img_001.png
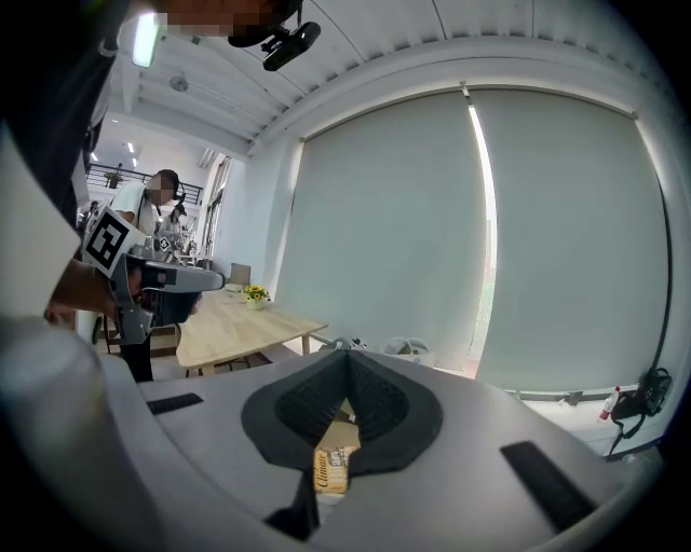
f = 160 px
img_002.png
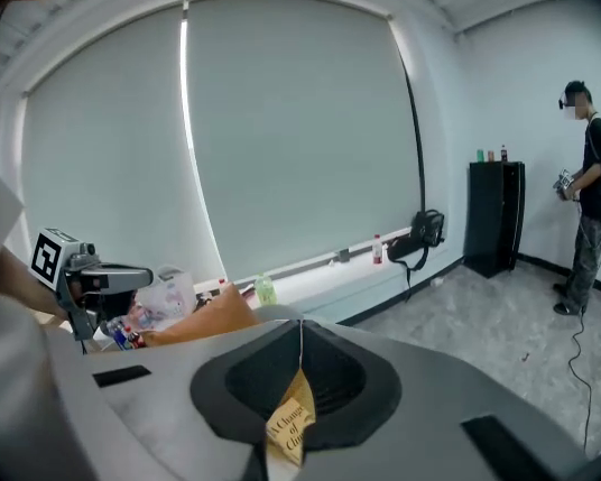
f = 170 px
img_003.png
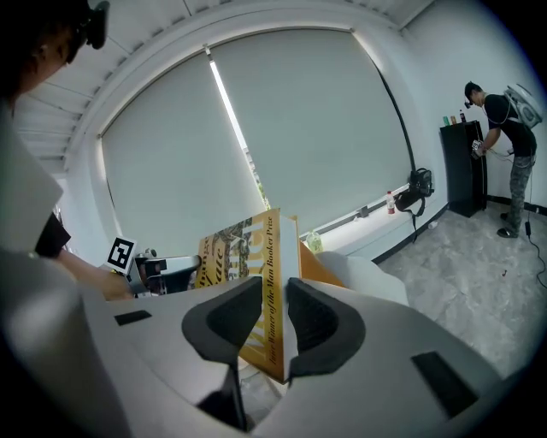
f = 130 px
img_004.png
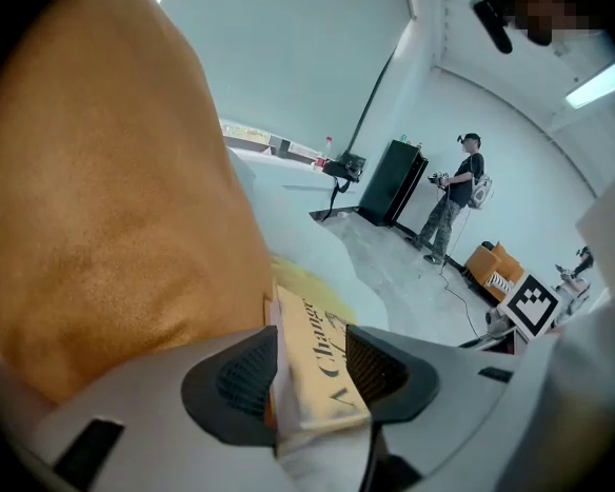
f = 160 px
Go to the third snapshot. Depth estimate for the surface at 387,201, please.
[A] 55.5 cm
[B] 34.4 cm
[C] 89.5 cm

[C]

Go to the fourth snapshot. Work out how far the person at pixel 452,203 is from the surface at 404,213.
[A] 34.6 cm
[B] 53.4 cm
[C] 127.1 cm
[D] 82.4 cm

[D]

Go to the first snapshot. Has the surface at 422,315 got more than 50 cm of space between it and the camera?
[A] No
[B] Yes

[B]

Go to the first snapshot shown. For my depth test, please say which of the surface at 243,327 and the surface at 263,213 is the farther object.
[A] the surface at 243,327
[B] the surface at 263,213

[B]

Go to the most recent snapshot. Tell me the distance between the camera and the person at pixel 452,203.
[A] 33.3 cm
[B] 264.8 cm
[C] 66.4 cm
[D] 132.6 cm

[D]

